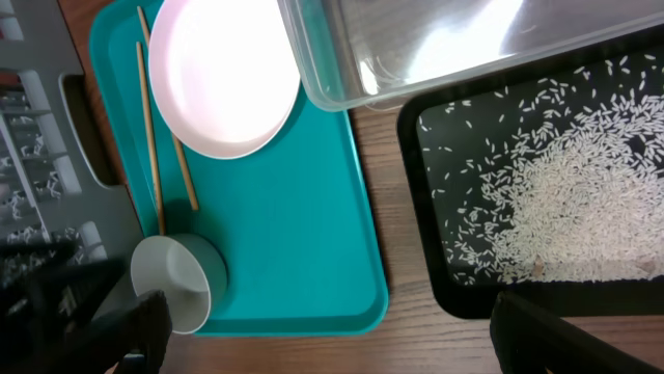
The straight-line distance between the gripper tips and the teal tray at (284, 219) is 27 cm.
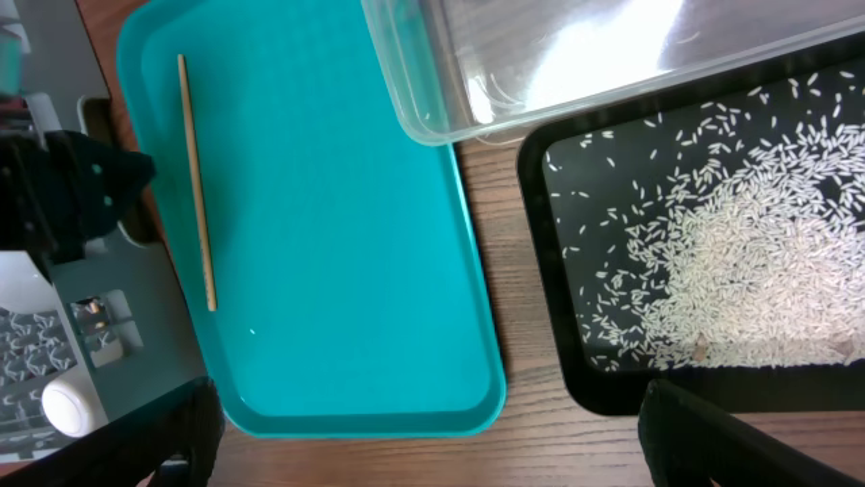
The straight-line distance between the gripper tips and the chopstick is 42 cm.
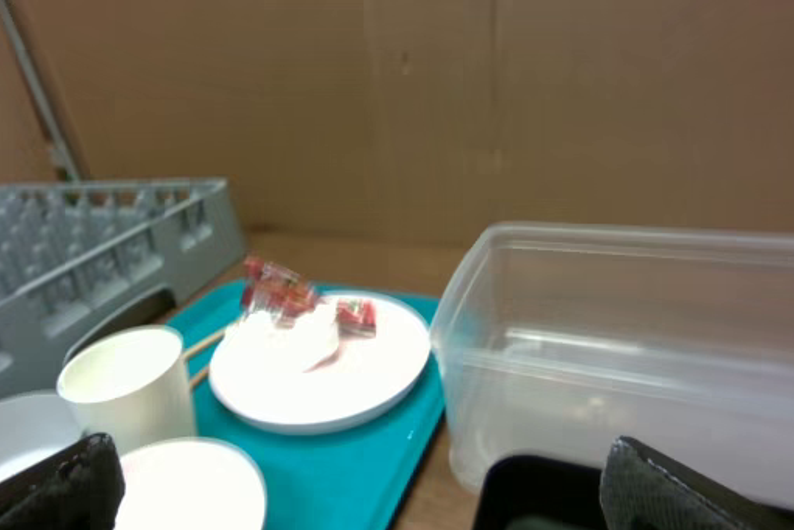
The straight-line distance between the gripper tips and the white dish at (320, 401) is 31 cm.
